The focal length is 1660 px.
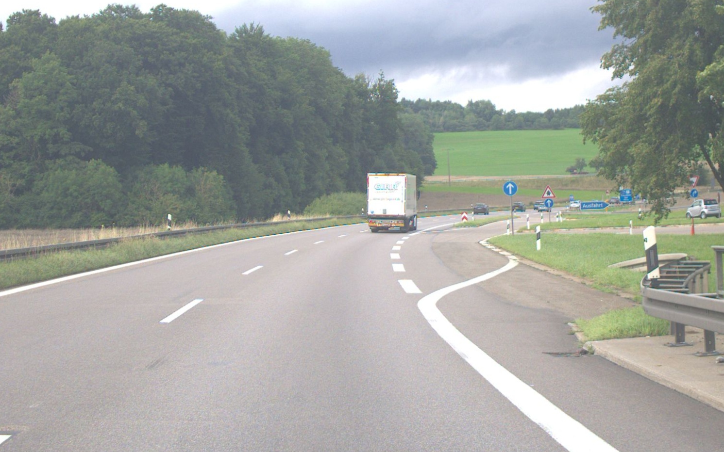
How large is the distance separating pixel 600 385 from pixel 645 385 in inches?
17.0

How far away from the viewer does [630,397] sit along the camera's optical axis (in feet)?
45.4

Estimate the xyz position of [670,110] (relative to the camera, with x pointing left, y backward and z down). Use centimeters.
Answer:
(-1307, -7088, -487)

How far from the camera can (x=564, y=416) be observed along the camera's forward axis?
41.4 ft

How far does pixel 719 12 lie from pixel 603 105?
9.27 meters

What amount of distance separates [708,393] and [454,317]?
1036 centimetres

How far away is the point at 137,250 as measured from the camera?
160 feet

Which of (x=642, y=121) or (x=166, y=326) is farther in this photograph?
(x=642, y=121)

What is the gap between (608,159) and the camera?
248 ft

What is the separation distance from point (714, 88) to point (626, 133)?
4.27 meters

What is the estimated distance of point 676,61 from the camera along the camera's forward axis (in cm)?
7032

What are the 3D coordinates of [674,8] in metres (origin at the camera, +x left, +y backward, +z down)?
(-13.29, -71.13, -9.21)

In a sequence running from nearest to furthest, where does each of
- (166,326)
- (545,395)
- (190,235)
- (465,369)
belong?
(545,395), (465,369), (166,326), (190,235)

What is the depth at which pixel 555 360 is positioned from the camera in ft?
57.8

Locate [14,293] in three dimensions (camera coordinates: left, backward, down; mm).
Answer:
(6306, -30063, 1210)

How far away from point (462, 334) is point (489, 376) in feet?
17.0

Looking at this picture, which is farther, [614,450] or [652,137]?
[652,137]

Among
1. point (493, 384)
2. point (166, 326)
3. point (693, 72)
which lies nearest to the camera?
point (493, 384)

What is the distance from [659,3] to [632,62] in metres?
3.21

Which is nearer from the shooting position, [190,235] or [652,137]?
[190,235]

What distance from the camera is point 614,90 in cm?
7654

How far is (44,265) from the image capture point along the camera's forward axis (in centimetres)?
3579

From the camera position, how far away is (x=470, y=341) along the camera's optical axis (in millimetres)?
19839
